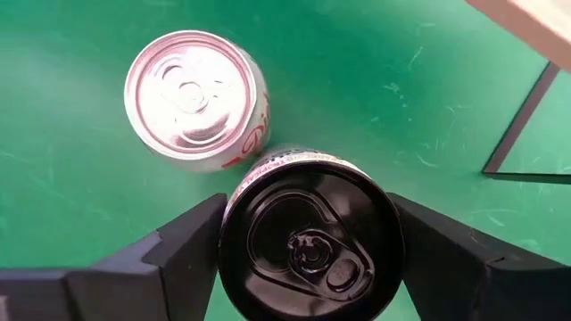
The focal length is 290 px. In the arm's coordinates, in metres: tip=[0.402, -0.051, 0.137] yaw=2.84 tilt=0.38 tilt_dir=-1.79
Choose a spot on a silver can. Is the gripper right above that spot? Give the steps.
Silver can: pixel (197, 105)
Going straight down, the gripper lands at: (310, 208)
Error right in the picture ~ -0.046 m
Error up in the picture ~ 0.040 m
Picture right, in the arm's axes = (cos(yaw), sin(yaw)) = (cos(2.84), sin(2.84)) = (-0.955, 0.297)
Picture up, in the arm's axes = (-sin(yaw), cos(yaw)) = (-0.297, -0.955)
Move = error right * picture right + error up * picture up = -0.046 * (-0.955, 0.297) + 0.040 * (-0.297, -0.955) = (0.032, -0.052) m
New position = tip + move = (0.402, -0.051) + (0.032, -0.052) = (0.434, -0.103) m
Length of the move = sqrt(0.032**2 + (-0.052)**2) = 0.061 m
Lined up (within 0.02 m)? 0.061 >= 0.02, so no
